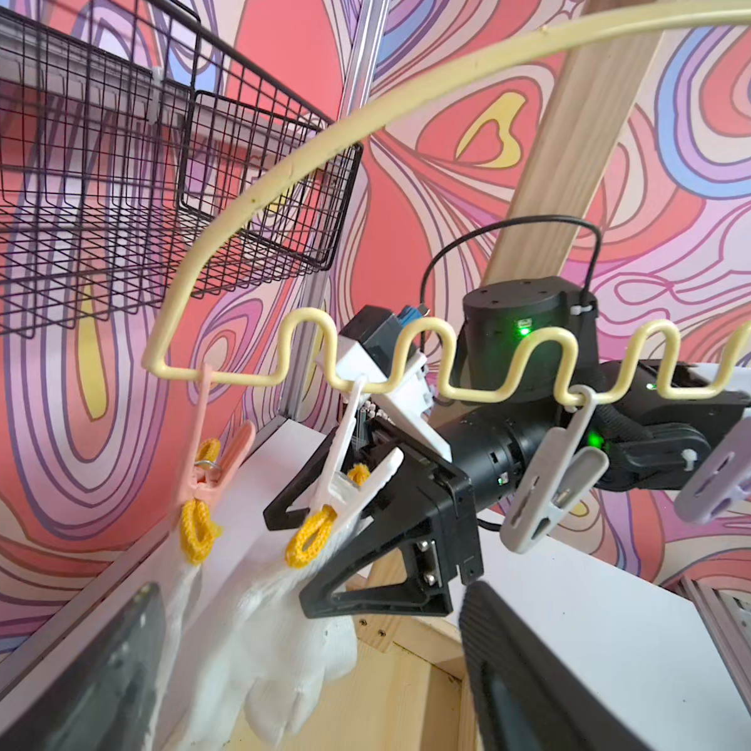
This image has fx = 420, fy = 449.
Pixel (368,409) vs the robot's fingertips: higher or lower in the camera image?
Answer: In the camera image, pixel (368,409) appears higher than the robot's fingertips.
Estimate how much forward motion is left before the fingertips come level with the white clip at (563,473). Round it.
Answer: The white clip at (563,473): 11 cm.
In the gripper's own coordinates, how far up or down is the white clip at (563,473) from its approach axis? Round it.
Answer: It's 6 cm down.
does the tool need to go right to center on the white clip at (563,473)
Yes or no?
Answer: yes
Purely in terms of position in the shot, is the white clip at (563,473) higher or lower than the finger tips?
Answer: In the shot, the white clip at (563,473) appears higher than the finger tips.
